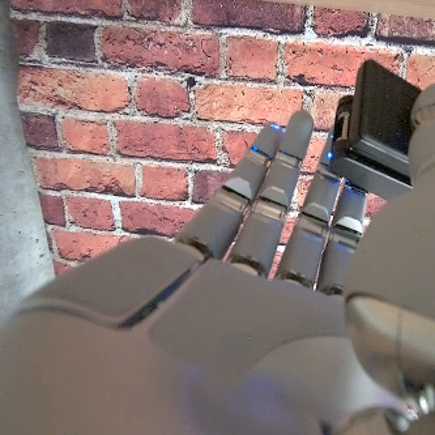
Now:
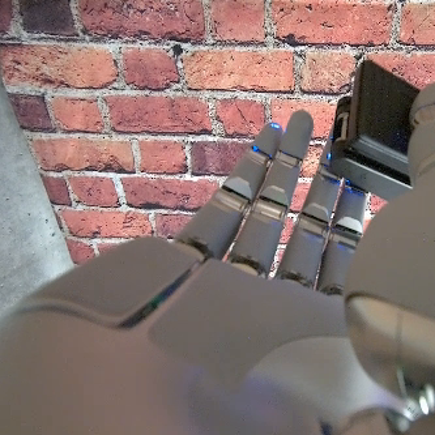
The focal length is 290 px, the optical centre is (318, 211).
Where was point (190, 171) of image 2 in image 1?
[190, 199]
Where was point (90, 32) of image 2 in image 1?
[109, 59]
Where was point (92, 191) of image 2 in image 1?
[88, 212]
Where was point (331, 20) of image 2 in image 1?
[340, 64]
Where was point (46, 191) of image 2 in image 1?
[41, 209]
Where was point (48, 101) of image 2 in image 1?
[58, 121]
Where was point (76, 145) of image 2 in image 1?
[79, 166]
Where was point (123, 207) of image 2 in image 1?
[118, 231]
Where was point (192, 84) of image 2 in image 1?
[202, 114]
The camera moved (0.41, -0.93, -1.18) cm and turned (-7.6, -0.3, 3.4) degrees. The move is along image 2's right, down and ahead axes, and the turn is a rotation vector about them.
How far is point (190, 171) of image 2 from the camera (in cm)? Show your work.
Same point in image 1: (190, 199)
Lens distortion: small
With the camera's turn undone = (190, 199) rotated by (7.6, 0.3, -3.4) degrees = (189, 168)
Disparity in y = 168 - 171 = -3 px, too small to triangulate
Estimated depth ~ 55.7 cm
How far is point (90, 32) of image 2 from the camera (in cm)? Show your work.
Same point in image 1: (109, 59)
Lens distortion: small, but non-square pixels can throw off triangulation
Estimated depth ~ 46.7 cm
